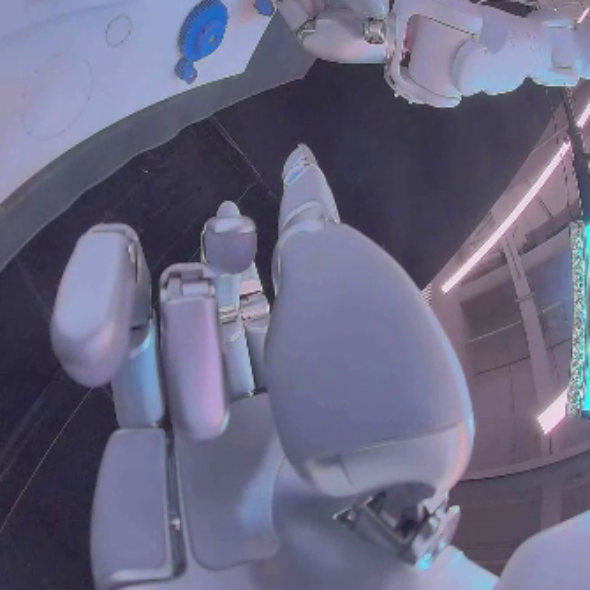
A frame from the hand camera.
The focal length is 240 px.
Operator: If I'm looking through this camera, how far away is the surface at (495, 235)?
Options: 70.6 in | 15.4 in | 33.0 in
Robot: 70.6 in
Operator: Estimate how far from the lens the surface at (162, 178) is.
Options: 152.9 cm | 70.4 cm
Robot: 70.4 cm
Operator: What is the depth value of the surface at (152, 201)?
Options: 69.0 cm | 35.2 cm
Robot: 69.0 cm
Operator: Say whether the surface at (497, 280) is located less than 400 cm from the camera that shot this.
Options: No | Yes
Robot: Yes
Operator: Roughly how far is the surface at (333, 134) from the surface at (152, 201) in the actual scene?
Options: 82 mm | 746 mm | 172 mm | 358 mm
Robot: 746 mm
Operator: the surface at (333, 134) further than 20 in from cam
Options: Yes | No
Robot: Yes
